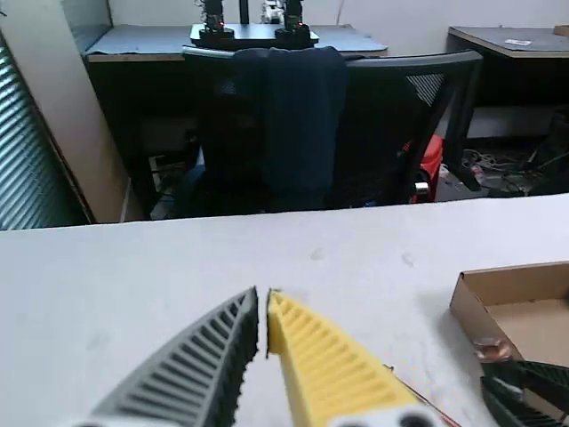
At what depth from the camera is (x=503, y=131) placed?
8.799 feet

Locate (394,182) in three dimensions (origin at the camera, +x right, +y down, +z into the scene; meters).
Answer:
(0.252, -0.074, 0.924)

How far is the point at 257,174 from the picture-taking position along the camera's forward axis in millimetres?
713

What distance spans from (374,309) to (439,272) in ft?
0.337

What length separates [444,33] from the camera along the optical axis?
2434 mm

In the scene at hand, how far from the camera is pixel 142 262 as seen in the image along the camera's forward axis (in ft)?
1.576

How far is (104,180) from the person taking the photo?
5.348 ft

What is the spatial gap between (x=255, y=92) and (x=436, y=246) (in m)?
0.340

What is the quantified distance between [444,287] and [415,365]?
0.116 m

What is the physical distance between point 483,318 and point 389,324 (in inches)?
3.32

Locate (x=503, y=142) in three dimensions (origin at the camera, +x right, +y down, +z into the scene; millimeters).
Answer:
(1480, -490, 2730)

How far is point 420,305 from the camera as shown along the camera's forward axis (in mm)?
422

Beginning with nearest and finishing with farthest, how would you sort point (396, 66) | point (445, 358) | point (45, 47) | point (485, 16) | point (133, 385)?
point (133, 385)
point (445, 358)
point (396, 66)
point (45, 47)
point (485, 16)

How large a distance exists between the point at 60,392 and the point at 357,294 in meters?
0.292

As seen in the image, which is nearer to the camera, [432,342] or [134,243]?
[432,342]

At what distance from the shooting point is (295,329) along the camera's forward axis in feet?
0.342

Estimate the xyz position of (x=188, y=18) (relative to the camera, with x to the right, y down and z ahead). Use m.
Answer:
(-0.503, -1.030, 2.109)

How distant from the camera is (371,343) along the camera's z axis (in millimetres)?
381

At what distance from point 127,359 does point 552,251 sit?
1.638 ft

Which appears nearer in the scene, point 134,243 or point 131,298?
point 131,298

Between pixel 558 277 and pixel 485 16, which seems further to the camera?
pixel 485 16

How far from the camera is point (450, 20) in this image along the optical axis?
94.38 inches

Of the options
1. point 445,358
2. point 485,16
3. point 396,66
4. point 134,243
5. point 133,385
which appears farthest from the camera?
point 485,16
